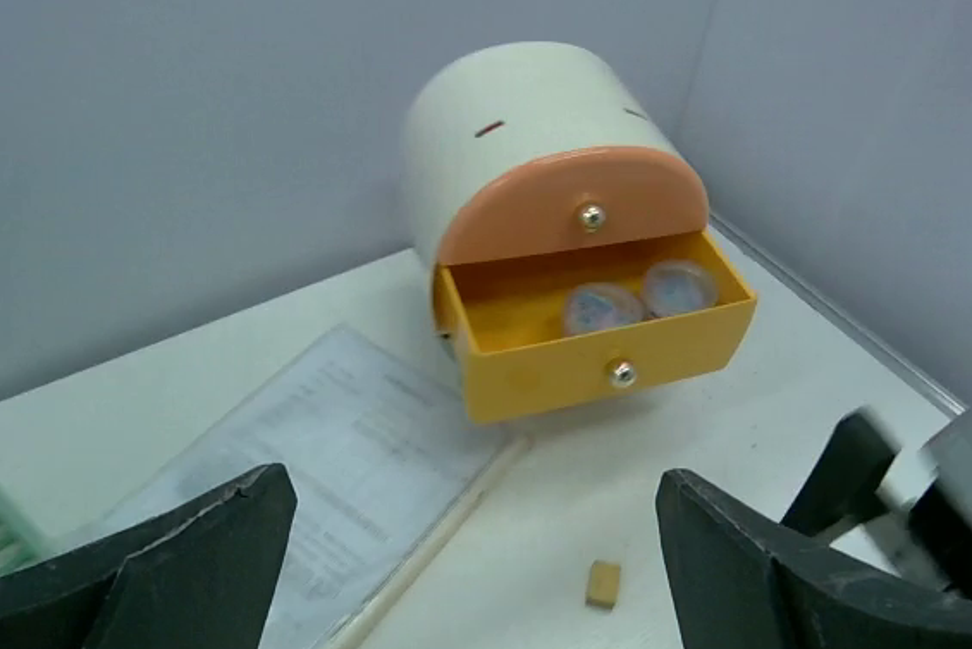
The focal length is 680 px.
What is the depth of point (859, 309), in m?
0.773
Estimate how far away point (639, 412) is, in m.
0.653
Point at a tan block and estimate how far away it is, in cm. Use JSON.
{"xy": [602, 582], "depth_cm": 53.3}
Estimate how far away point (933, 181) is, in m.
0.653
